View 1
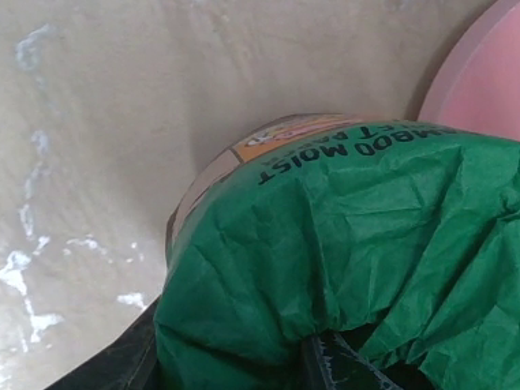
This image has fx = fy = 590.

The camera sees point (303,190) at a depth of 4.3in.
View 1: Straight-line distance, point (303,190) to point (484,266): 1.6in.
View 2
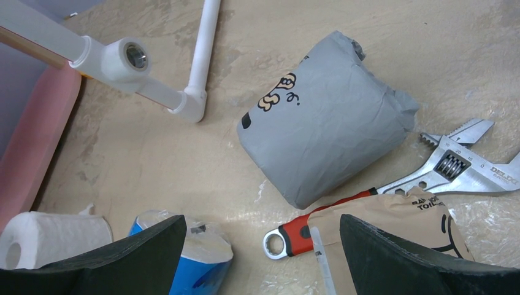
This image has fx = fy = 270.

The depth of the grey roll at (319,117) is 8.2in.
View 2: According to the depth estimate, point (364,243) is 4.3in from the camera.
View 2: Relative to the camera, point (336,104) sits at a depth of 8.0in.
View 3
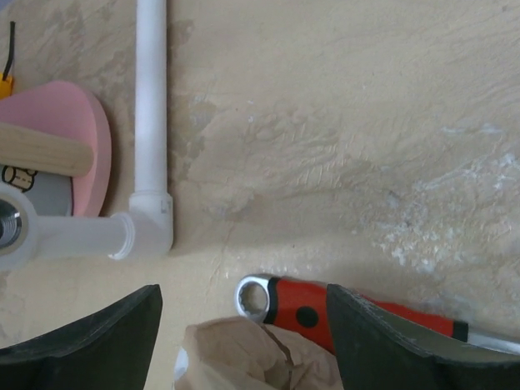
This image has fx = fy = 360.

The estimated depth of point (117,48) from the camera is 14.0in.
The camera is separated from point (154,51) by 11.4in.
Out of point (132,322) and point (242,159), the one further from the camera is point (242,159).
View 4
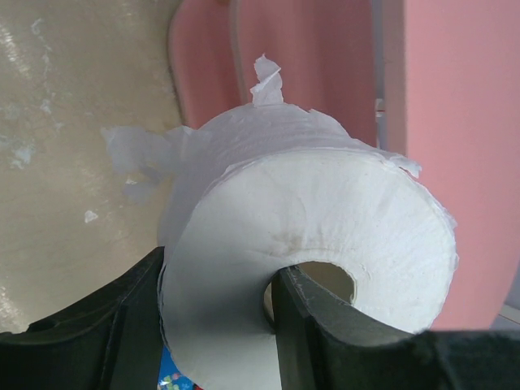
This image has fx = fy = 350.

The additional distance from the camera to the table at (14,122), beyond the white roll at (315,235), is 10.6in.
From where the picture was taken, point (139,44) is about 17.6in away.
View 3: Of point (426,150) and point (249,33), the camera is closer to point (426,150).
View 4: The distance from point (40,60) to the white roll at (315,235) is 16.5in.
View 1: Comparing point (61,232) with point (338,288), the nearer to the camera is point (338,288).
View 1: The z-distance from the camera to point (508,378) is 4.7in.
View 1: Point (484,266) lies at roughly 4.7in from the camera.
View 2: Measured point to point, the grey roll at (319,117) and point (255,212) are 6.2in apart.
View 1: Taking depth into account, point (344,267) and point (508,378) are 1.7in apart.
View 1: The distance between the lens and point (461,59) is 9.1in.
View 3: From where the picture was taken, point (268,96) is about 10.2in away.
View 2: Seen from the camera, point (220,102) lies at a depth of 15.4in.
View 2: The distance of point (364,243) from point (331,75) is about 5.5in.
